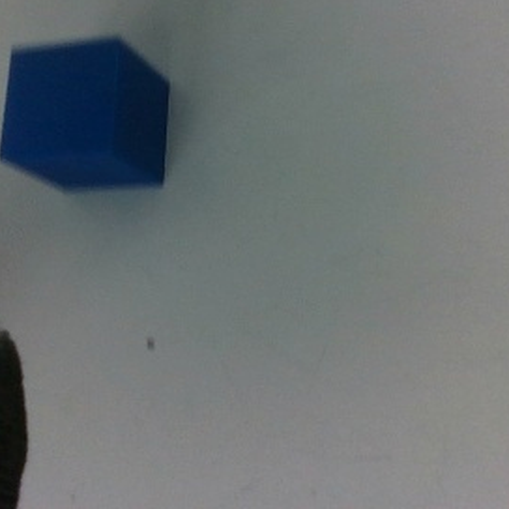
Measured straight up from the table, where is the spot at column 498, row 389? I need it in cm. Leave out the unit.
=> 0.0
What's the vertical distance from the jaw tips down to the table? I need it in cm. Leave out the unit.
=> 20.4
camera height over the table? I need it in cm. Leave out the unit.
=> 32.2
